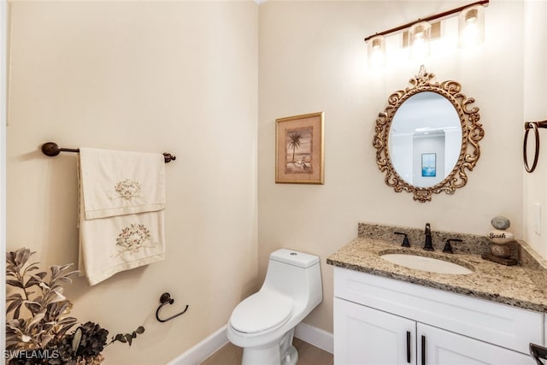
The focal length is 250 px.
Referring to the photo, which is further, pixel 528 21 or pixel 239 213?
pixel 239 213

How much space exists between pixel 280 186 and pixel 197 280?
0.93 meters

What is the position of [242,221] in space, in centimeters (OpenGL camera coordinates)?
(-26, -32, -204)

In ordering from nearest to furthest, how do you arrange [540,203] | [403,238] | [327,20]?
[540,203] → [403,238] → [327,20]

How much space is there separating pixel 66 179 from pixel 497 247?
205 cm

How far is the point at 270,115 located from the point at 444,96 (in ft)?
3.99

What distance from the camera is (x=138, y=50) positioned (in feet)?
4.50

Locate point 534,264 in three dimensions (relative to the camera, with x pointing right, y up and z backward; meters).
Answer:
(1.06, -0.33, -1.00)

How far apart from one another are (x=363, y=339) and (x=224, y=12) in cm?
227

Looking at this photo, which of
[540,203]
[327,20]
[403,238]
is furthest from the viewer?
[327,20]

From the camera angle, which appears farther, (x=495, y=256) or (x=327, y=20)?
(x=327, y=20)

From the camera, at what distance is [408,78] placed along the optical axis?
1505mm

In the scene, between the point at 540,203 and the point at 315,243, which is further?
the point at 315,243

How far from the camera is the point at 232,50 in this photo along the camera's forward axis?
1919mm

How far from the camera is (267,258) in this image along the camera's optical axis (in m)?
2.14

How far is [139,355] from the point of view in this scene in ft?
4.59

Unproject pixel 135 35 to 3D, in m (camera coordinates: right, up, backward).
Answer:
(-0.76, 0.81, -1.36)

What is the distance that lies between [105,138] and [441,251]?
189 centimetres

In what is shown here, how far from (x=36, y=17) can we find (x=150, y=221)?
1.01 m

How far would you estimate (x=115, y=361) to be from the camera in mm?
1300

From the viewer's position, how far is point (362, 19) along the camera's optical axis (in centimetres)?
165

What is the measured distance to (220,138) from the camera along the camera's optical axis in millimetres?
1832

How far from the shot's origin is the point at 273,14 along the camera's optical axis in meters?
2.09
